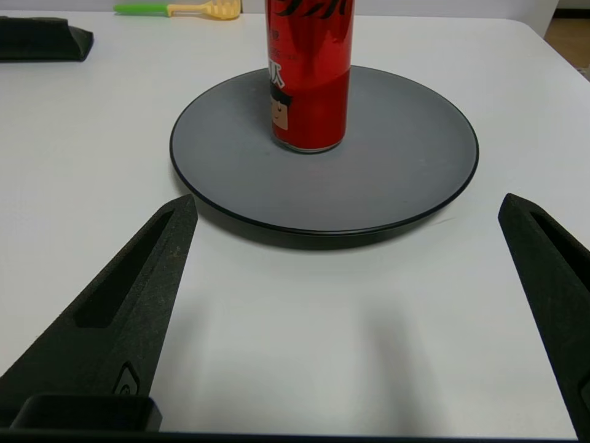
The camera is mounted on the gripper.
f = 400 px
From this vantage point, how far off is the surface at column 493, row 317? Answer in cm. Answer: About 20.3 centimeters
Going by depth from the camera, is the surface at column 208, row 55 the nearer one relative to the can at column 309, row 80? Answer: No
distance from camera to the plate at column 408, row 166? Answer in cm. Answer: About 28.6 centimeters
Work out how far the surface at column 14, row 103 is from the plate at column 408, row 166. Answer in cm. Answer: About 36.5 centimeters
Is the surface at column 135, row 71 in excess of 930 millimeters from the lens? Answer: No
